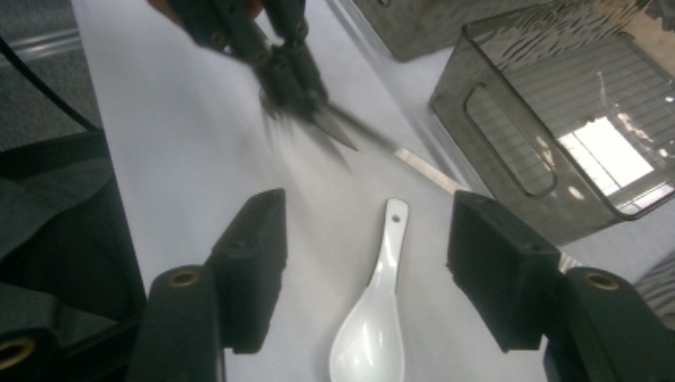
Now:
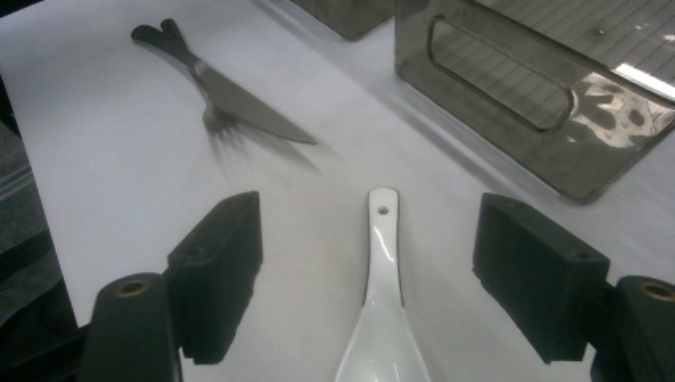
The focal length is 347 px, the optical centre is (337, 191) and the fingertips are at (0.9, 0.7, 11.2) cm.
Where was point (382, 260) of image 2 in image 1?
[387, 259]
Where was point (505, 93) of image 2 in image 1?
[509, 149]
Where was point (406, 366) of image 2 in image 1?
[389, 336]
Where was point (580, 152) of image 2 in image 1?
[547, 216]
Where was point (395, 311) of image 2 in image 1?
[389, 295]
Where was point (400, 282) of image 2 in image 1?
[397, 279]
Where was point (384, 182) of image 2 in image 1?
[400, 194]
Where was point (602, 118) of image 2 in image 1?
[569, 201]
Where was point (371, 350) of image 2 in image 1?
[365, 321]
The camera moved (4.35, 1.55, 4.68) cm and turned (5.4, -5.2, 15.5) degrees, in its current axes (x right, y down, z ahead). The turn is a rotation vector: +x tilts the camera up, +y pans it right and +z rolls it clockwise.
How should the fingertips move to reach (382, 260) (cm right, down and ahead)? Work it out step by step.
Match in image 1: (387, 259)
Lens distortion: small
Without the rotation = (387, 259) rotated by (-5.4, 5.2, -15.5) degrees = (442, 274)
Shift in x = 442 − 382 = 60 px
Pixels from centre = 442 − 337 = 105 px
Depth = (focal length × move right − pixels from centre × move ahead) ÷ shift = (347 × 4.35 − 105 × 4.68) ÷ 60 = (1509.45 − 491.4) ÷ 60 = 1018.05 ÷ 60 = 17.0 cm
Right of the camera = (x − centre x) × depth ÷ focal length = (382 − 337) × 17.0 ÷ 347 = 2.2 cm
Down from the camera = (y − centre y) × depth ÷ focal length = (260 − 191) × 17.0 ÷ 347 = 3.4 cm
Offset = (right, down, depth) − fingertips = (2.2, 3.4, 17.0) − (0.9, 0.7, 11.2) = (1.3, 2.7, 5.8) cm
If I closed now, would that point be between the fingertips? no
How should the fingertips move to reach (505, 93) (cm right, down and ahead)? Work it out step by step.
Match in image 1: (509, 149)
Lens distortion: small
Without the rotation = (509, 149) rotated by (-5.4, 5.2, -15.5) degrees = (533, 130)
Shift in y = 130 − 93 = 37 px
Pixels from centre = 130 − 191 = -61 px
Depth = (focal length × move down − pixels from centre × move ahead) ÷ shift = (347 × 1.55 − (-61) × 4.68) ÷ 37 = (537.85 − (-285.48)) ÷ 37 = 823.33 ÷ 37 = 22.3 cm
Right of the camera ≈ 10.9 cm
Down from the camera ≈ -6.3 cm
Offset = (right, down, depth) − fingertips = (10.9, -6.3, 22.3) − (0.9, 0.7, 11.2) = (10.0, -7.0, 11.1) cm
If I closed now, would that point be between the fingertips? no
